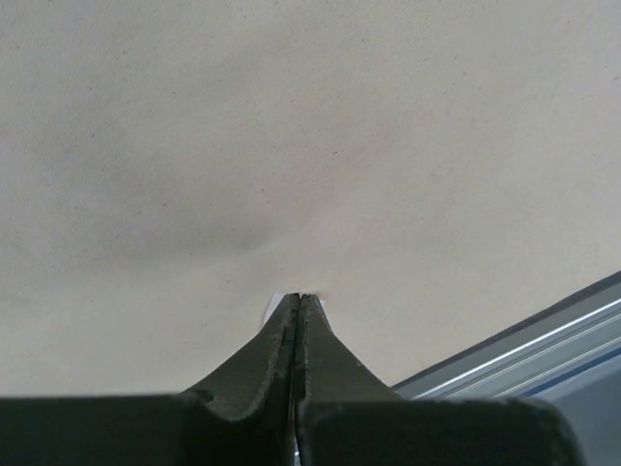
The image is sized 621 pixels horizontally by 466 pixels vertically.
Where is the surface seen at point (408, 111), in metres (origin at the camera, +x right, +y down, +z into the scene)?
(0.034, -0.041, 0.152)

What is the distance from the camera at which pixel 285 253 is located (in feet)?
0.59

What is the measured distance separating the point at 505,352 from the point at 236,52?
0.770 feet

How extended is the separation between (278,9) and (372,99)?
4.1 cm

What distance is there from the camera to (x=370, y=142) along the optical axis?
0.16 metres

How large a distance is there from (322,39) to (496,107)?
70 mm

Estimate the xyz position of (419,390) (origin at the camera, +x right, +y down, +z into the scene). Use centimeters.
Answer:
(6.7, 9.6, 27.5)

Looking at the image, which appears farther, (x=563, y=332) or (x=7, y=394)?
(x=563, y=332)

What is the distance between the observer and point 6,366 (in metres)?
0.18

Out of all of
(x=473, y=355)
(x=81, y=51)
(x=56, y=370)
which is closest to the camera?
(x=81, y=51)

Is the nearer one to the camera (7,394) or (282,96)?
(282,96)

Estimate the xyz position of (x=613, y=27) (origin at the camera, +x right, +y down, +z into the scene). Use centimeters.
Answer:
(10.4, -7.1, 14.9)

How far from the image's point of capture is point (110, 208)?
0.15m

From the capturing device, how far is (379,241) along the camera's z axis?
18.6 cm

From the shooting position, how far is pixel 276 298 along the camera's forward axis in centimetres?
19.3

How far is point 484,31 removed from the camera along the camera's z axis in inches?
5.53

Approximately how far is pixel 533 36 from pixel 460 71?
0.088ft

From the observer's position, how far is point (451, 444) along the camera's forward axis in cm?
3.1

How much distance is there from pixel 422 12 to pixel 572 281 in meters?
0.17

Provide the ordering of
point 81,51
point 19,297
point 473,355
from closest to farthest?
point 81,51
point 19,297
point 473,355

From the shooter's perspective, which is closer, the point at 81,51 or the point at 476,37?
the point at 81,51

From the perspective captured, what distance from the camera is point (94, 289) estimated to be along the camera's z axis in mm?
171

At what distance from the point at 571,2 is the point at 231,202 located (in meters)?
0.13
